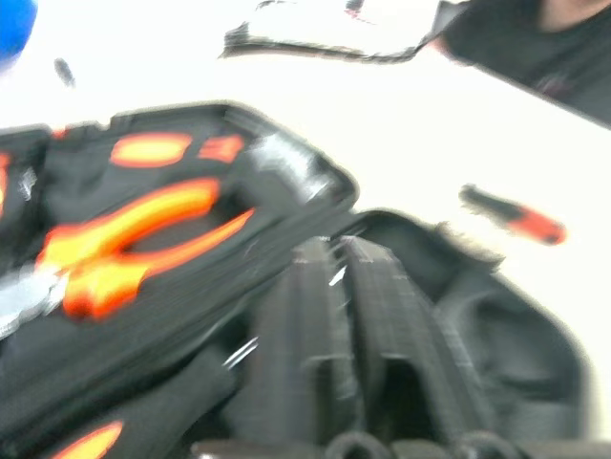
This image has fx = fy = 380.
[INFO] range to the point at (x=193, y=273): 0.17 m
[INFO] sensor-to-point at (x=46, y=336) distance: 0.13 m
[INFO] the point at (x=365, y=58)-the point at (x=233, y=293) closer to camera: the point at (x=233, y=293)
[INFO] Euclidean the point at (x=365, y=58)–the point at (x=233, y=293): 0.44 m
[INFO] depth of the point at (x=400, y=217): 0.24 m
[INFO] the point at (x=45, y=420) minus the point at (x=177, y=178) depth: -0.10 m
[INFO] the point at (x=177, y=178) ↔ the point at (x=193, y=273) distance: 0.08 m
